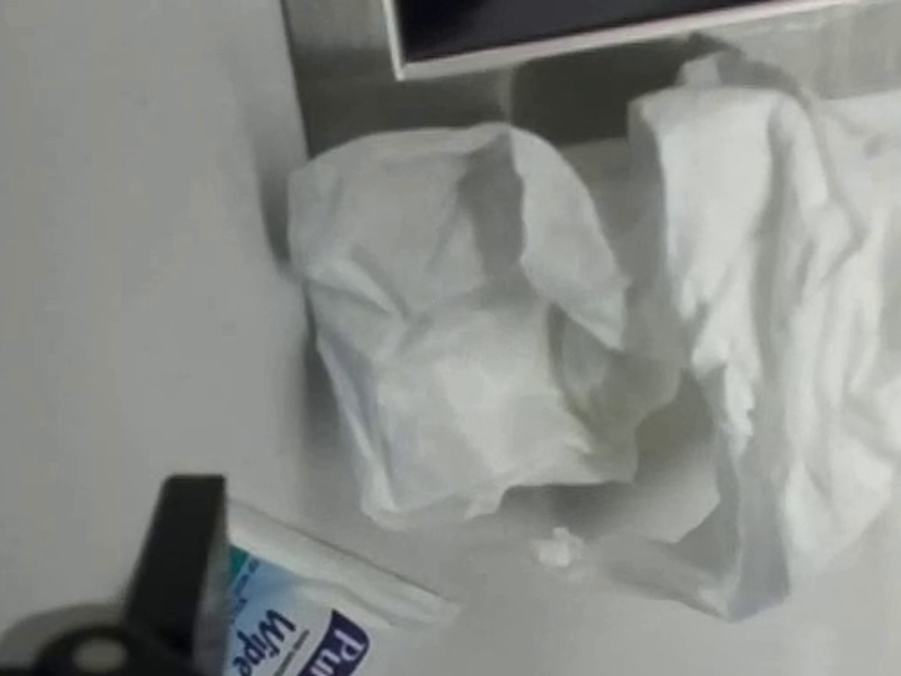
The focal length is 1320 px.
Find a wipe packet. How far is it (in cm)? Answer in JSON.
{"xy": [311, 629], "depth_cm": 26.6}
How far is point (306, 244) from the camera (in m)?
0.235
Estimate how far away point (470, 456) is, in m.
0.252
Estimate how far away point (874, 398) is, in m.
0.209
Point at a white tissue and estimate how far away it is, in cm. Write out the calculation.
Pixel: (784, 262)
Opposite edges: (651, 94), (768, 602)
Size in the image = sqrt((768 - 651)**2 + (602 - 94)**2) = 521 px
Real size ~ 8.4 cm
Distance = focal length * real size / size in the image = 1320 * 8.4 / 521 = 21.3 cm
